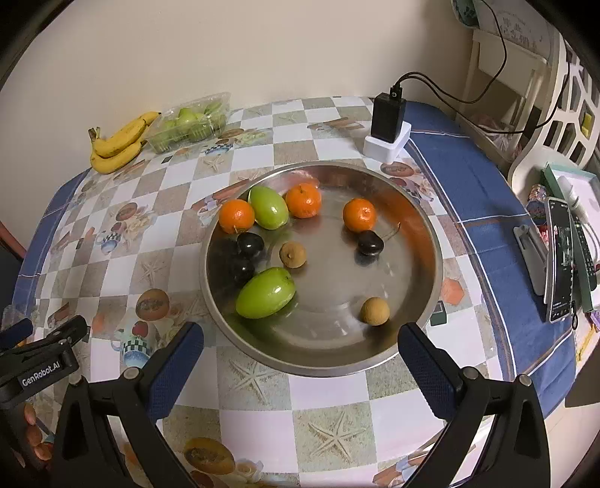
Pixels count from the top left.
> Would the bananas take up less of the picture if it were relocated to the dark cherry located at (369, 243)'s position?
no
> Would a depth camera at this viewpoint give the bananas a greater depth reading than the large green fruit located at (264, 293)?
yes
> A speaker who always confuses left and right asks for 'the left one' of the bananas and the large green fruit located at (264, 293) in this picture. Which do they actually want, the large green fruit located at (264, 293) or the bananas?
the large green fruit
> Within the frame, could more equal-width items be lined up side by side to the left of the bananas than to its right?
no
> Which side of the dark cherry located at (369, 243), left or right in the camera view, faces away from the large green fruit located at (264, 293)?
right
